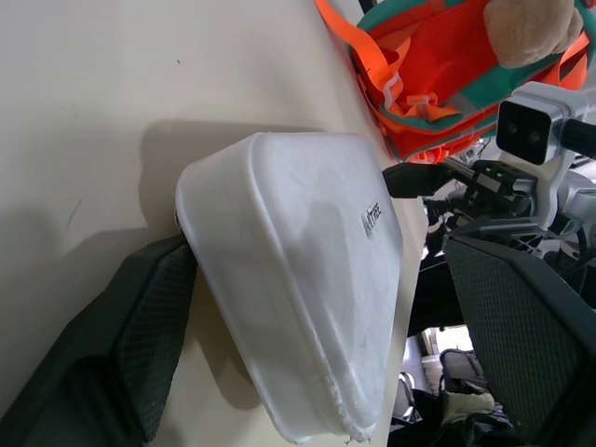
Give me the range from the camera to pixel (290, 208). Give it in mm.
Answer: Somewhere near 82 millimeters.
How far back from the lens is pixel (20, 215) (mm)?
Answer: 71 millimeters or so.
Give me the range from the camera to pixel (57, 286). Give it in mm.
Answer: About 74 millimeters.
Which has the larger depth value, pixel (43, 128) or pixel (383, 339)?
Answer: Pixel (383, 339) is further.
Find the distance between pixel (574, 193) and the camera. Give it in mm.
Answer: I'd estimate 251 millimeters.
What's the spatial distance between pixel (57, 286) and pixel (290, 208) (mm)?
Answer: About 50 millimeters apart.
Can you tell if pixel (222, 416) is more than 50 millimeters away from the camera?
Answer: yes
